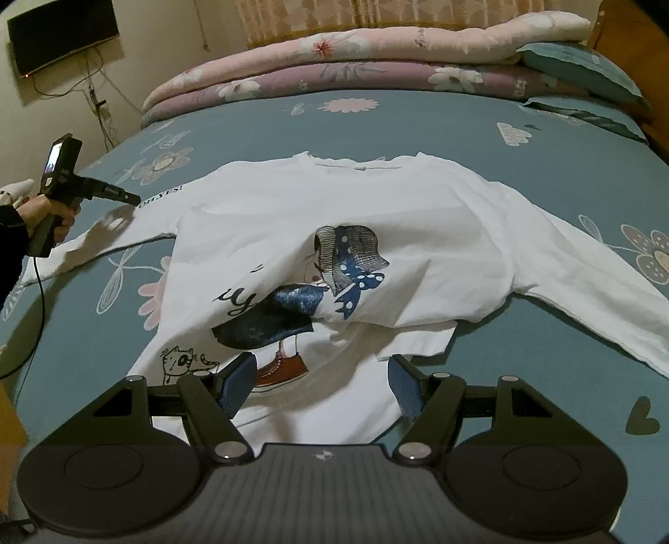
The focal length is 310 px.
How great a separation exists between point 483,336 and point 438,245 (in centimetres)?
8.2

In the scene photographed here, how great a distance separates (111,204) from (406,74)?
2.818ft

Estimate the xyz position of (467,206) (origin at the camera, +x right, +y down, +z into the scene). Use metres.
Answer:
(0.155, -0.087, 0.306)

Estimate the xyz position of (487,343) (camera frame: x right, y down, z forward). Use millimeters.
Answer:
(123, 42, 211)

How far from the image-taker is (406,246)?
23.9 cm

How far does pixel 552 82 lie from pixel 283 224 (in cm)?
91.9

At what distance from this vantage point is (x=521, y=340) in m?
0.206

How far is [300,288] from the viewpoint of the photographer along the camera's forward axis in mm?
199

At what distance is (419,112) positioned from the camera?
59.0cm

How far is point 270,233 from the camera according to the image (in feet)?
1.072

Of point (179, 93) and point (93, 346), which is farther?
point (179, 93)

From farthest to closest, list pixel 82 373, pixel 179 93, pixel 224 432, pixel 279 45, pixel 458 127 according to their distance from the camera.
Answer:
pixel 179 93 → pixel 279 45 → pixel 458 127 → pixel 82 373 → pixel 224 432

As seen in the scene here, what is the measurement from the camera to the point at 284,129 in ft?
2.016

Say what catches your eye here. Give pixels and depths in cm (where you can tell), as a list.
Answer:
- blue flowered bed [418, 121]: 54.5 cm
- white long-sleeved shirt [335, 218]

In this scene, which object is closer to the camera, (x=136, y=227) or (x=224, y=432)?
(x=224, y=432)

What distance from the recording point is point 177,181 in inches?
20.56

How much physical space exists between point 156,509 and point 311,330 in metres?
0.157

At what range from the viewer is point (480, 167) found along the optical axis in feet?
1.276
